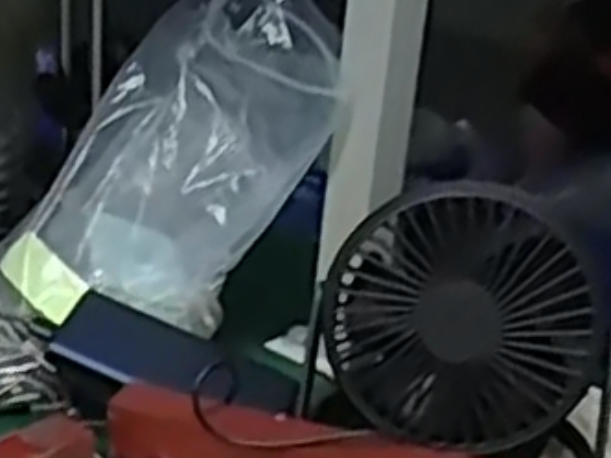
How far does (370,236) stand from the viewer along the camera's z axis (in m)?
0.590

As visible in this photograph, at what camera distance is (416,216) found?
1.887 feet

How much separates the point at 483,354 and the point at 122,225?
24.2cm

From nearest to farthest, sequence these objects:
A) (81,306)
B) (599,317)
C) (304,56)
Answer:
(599,317)
(81,306)
(304,56)

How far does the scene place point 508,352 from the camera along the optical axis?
1.854ft

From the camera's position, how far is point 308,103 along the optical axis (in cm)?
64.4

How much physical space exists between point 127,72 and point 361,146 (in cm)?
15.1

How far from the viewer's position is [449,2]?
9.623ft

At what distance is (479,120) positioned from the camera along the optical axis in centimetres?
292.6

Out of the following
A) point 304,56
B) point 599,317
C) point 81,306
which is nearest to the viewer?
point 599,317

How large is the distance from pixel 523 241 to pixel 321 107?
0.137 meters

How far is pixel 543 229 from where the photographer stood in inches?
22.17

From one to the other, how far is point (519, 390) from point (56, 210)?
27.8 cm

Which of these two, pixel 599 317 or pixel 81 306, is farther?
pixel 81 306

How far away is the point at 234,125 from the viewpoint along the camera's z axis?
2.220 ft

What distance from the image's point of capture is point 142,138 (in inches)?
27.27

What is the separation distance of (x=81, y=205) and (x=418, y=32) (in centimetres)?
21.1

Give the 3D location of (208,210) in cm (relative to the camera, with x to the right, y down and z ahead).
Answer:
(-5.5, -1.1, 68.3)

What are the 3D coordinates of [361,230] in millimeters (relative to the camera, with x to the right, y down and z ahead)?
(27, 1, 596)

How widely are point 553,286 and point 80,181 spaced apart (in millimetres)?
273

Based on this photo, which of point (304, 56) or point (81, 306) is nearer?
point (81, 306)

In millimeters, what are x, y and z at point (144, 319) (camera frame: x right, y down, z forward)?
(-88, 49, 650)

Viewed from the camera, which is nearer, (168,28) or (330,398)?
(330,398)
